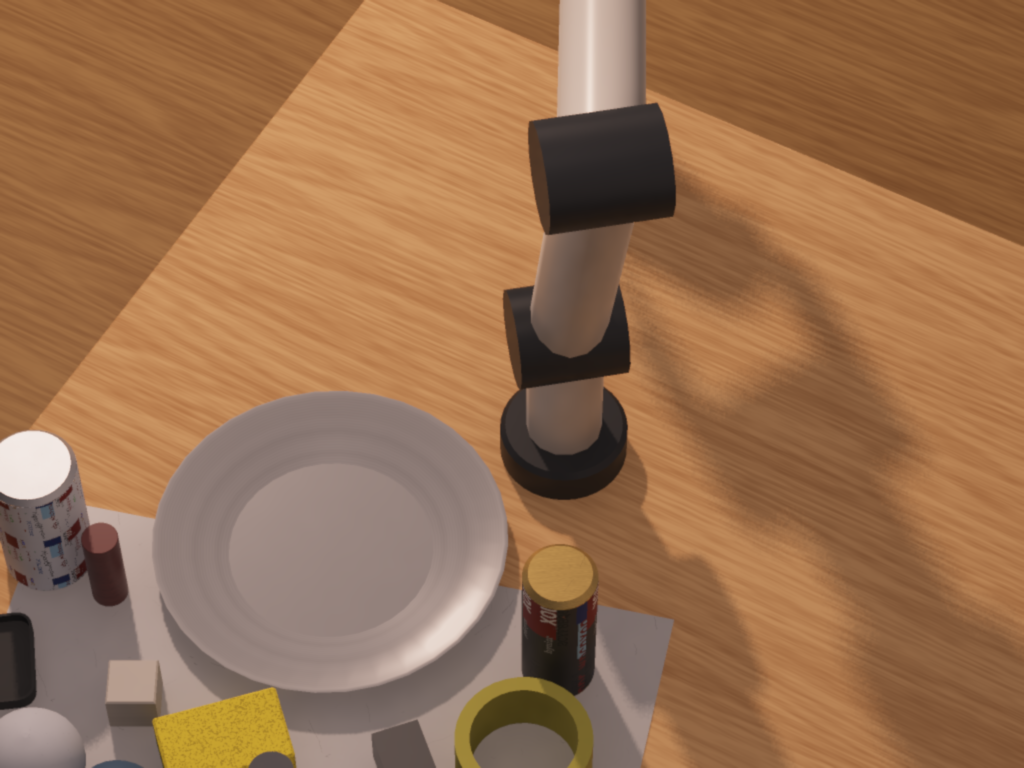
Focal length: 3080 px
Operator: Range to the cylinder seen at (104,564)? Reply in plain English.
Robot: The distance between the lens and the cylinder seen at (104,564) is 2.22 metres.
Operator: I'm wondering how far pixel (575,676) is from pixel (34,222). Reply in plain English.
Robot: The segment joining pixel (34,222) and pixel (575,676) has a length of 1.30 metres.
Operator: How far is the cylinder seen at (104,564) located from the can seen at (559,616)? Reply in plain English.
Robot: The vector from the cylinder seen at (104,564) to the can seen at (559,616) has a length of 0.34 metres.
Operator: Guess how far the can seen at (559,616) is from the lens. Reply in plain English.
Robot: The z-distance from the camera to the can seen at (559,616) is 2.12 metres.
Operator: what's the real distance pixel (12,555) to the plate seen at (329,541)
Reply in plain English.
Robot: The direct distance between pixel (12,555) and the plate seen at (329,541) works out to 0.23 metres.
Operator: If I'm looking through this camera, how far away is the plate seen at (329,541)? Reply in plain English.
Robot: The camera sees the plate seen at (329,541) at a depth of 2.29 metres.
